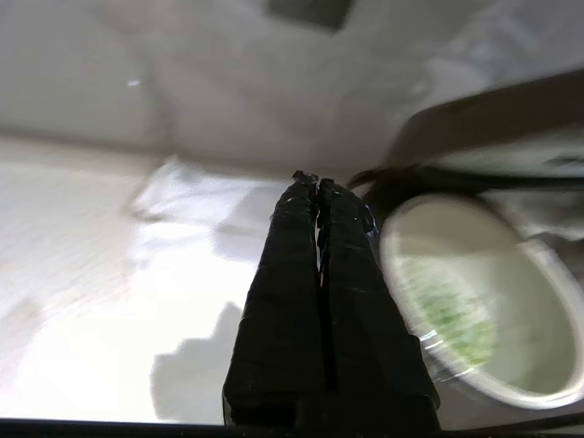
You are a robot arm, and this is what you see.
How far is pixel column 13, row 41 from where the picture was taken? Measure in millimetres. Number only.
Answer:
409
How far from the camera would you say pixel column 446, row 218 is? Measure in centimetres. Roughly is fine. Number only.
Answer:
48
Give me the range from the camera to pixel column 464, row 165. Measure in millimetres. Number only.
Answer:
402
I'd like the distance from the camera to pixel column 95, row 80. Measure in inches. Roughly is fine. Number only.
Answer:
18
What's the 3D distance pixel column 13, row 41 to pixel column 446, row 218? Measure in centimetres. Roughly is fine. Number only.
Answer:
52
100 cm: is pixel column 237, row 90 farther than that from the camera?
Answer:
no
